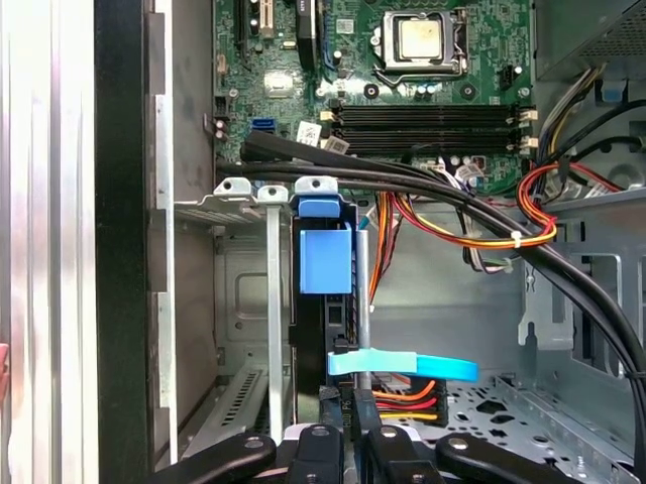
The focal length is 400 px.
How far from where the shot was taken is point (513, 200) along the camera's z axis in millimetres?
311

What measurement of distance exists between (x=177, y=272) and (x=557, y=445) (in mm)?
235

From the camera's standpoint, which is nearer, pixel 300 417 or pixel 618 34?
pixel 300 417

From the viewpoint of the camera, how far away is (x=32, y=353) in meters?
0.320

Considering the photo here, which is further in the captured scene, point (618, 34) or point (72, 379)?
point (72, 379)

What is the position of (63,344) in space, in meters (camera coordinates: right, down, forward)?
(-0.212, 0.079, 0.321)

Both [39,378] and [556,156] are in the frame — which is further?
[39,378]

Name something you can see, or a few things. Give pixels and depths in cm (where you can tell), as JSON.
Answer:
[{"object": "light blue cable", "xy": [405, 366]}, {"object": "disk", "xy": [325, 257], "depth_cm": 16.4}]

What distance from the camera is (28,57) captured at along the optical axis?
0.319 m

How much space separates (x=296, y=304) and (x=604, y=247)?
0.192 m

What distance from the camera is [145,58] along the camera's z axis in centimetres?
14.9

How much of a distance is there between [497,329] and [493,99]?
0.601 ft

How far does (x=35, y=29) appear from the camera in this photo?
0.320 meters

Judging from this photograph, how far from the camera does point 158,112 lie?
0.504 ft

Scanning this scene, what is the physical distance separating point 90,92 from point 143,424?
0.944ft

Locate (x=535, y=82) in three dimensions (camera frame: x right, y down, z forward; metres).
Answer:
(0.172, -0.134, 0.320)

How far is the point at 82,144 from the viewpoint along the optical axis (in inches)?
12.64

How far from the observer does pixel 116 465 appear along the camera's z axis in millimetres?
145
